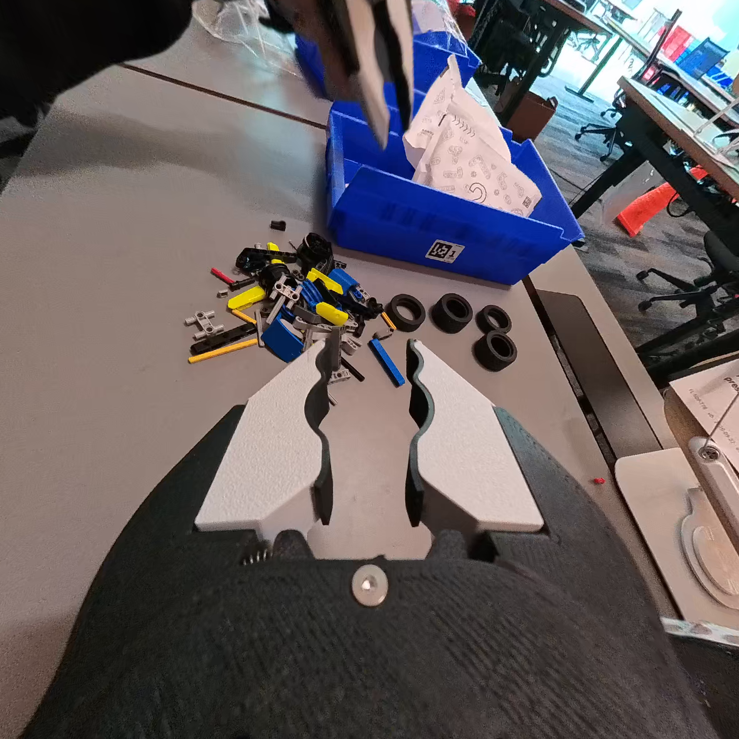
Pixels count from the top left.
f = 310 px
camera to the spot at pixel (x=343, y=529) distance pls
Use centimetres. 23.1
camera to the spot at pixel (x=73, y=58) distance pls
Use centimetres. 23.0
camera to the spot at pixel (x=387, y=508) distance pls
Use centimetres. 24.9
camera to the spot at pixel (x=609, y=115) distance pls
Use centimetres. 453.2
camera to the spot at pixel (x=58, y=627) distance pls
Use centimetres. 16.4
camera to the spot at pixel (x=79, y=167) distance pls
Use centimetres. 29.8
